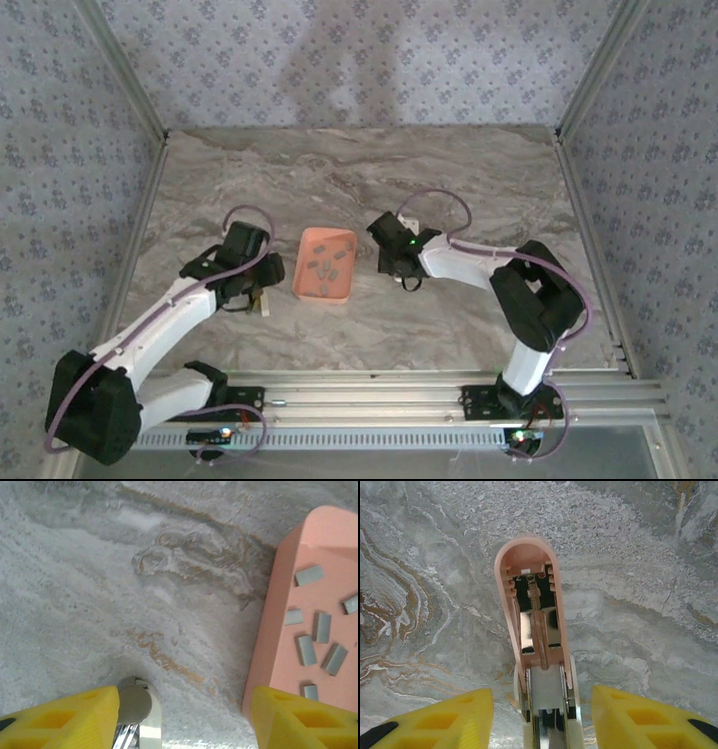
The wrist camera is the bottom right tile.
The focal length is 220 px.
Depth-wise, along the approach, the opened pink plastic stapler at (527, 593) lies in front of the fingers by 2.0 cm.
